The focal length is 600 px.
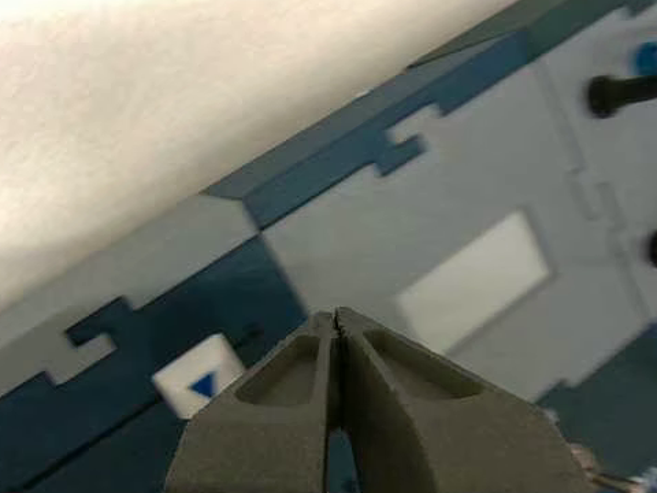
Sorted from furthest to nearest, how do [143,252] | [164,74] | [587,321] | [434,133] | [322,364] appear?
[164,74] → [587,321] → [434,133] → [143,252] → [322,364]

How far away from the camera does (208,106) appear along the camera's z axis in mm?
230

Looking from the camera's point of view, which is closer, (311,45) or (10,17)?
(10,17)

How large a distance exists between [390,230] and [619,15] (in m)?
0.102

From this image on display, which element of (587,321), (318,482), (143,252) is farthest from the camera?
(587,321)

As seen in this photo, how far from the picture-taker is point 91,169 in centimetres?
21.7

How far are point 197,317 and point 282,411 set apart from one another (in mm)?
70

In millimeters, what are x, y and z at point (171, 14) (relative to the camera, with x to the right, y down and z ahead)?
(-60, -89, 222)

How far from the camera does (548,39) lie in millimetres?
180

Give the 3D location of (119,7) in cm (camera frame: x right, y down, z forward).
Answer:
(-7.8, -8.9, 21.5)

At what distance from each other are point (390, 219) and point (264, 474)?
105 millimetres

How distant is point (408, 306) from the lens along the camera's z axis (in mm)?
173

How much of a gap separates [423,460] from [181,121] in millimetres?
184

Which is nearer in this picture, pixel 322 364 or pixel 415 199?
pixel 322 364

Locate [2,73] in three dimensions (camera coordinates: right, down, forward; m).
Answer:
(-0.116, -0.062, 0.203)

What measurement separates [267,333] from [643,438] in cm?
14.2

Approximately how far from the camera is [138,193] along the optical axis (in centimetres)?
22.4

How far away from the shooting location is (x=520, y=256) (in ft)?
0.608

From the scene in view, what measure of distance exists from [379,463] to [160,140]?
0.528 ft

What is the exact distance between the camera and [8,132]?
0.675 ft

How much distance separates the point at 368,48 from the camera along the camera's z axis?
252 mm

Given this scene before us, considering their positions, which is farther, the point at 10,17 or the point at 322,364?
the point at 10,17

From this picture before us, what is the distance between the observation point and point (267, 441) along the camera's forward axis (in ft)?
0.256
